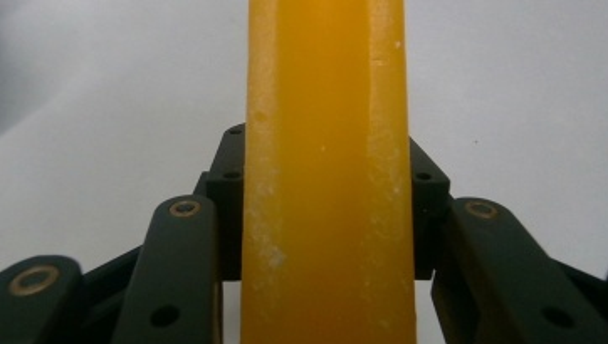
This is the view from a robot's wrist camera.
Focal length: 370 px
Is it the case that the spot at (412, 41) lies farther from the camera than the spot at (51, 187)? (Y/N)

Y.

Estimate the distance from the camera to the spot at (360, 101). In cm, please.

Around 7.5 cm.

For this image, determine the depth of the spot at (529, 203). In cm, please.

Around 18.9 cm.

